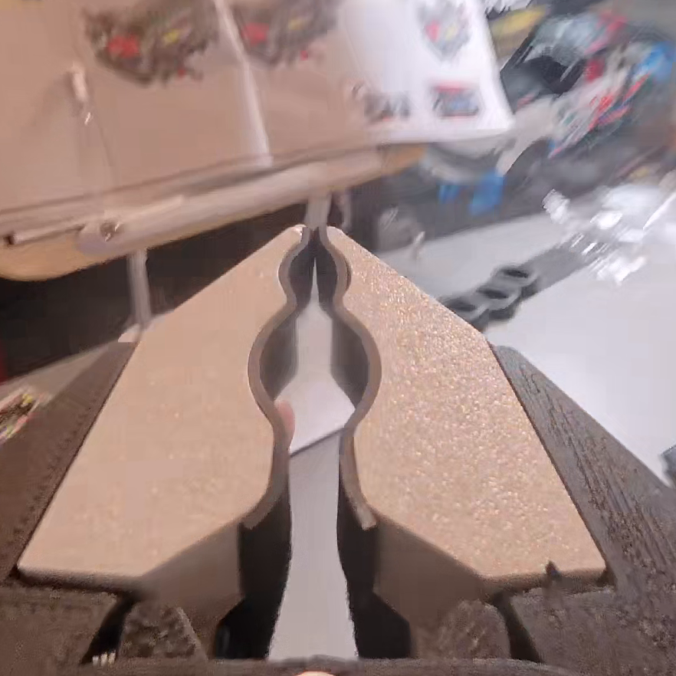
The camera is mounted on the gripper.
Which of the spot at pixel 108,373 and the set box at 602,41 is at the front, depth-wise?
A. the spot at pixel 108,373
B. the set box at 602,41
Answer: A
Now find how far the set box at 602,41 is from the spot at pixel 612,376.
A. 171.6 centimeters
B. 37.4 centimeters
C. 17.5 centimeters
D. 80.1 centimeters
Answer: B
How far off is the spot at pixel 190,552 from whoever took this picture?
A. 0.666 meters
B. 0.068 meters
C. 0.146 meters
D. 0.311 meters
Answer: B
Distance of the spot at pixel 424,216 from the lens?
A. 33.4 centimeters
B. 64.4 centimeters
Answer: B
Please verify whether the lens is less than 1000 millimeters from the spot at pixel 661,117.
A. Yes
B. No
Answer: A
